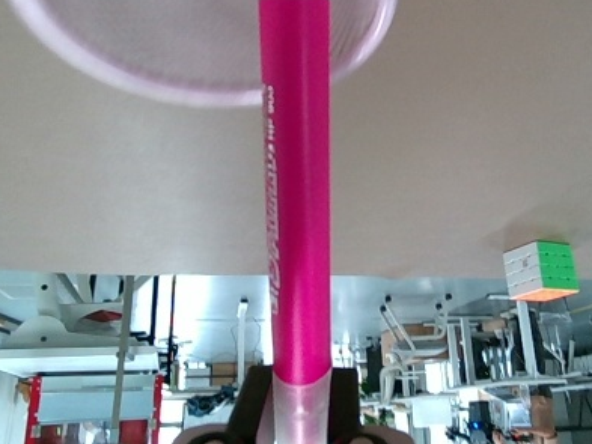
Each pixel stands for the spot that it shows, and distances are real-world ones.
[request] Based on this photo, what's the distance between the spot at [404, 41] and the spot at [30, 76]?
[reply] About 0.209 m.
[request] is the spot at [113, 94] more distant from the lens than the spot at [276, 161]
Write 1 for yes and 0 for no.
[reply] 1
[request] Measure the straight-line distance from the spot at [65, 82] to the spot at [113, 94].
[reply] About 0.027 m.
[request] distance camera the spot at [234, 161]
[reply] About 0.450 m.
[request] What is the distance between the camera and the spot at [404, 41]?
[reply] About 0.304 m.
